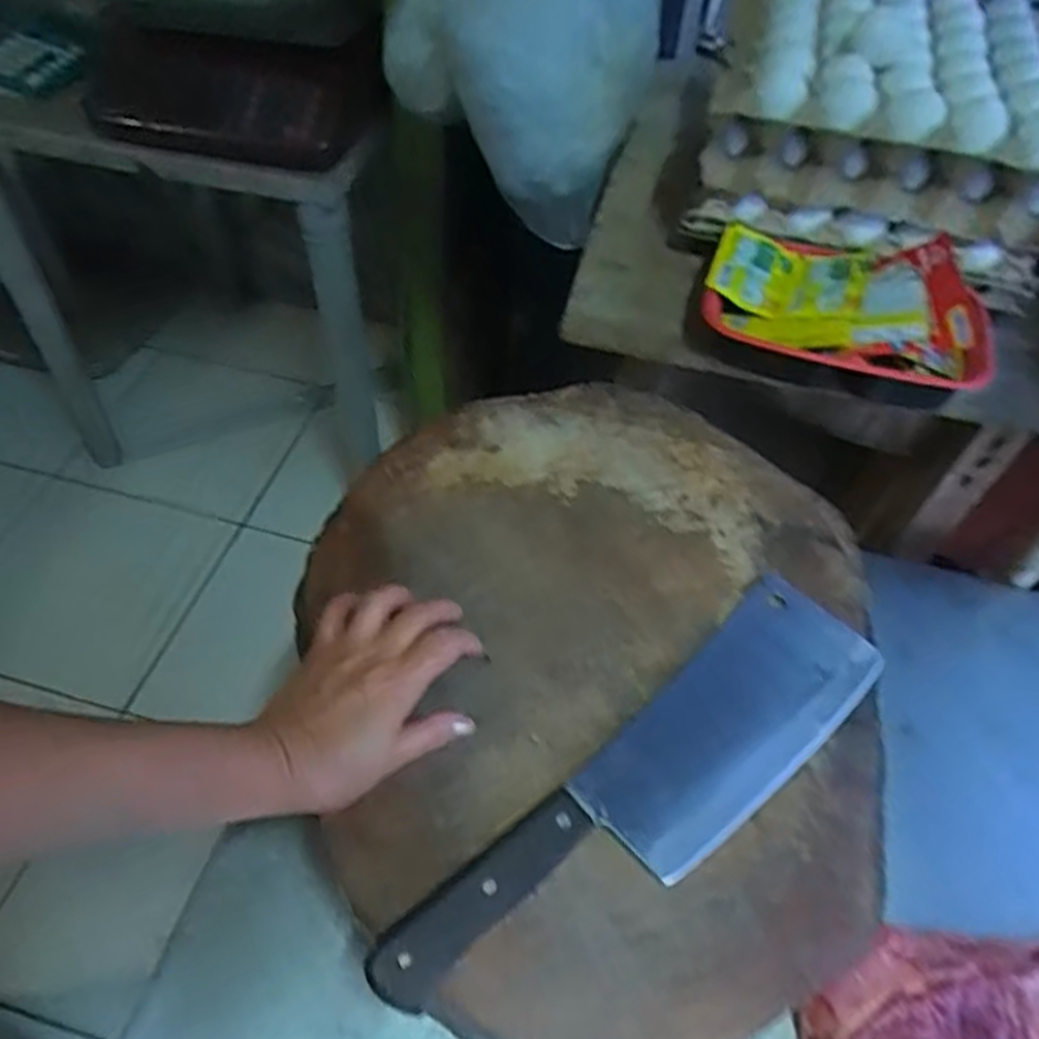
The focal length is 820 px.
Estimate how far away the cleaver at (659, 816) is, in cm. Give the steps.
Endpoints: (412, 1012), (833, 616)
Physical size: about 33.8 cm
Apparent size = sqrt((833 - 412)^2 + (1012 - 616)^2) = 578 px
Depth = focal length * physical size / apparent size = 820 * 33.8 / 578 = 48.0 cm
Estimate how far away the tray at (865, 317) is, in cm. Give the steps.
Endpoints: (700, 299), (989, 315)
Physical size: about 23.1 cm
Apparent size = sqrt((989 - 700)^2 + (315 - 299)^2) = 289 px
Depth = focal length * physical size / apparent size = 820 * 23.1 / 289 = 65.5 cm
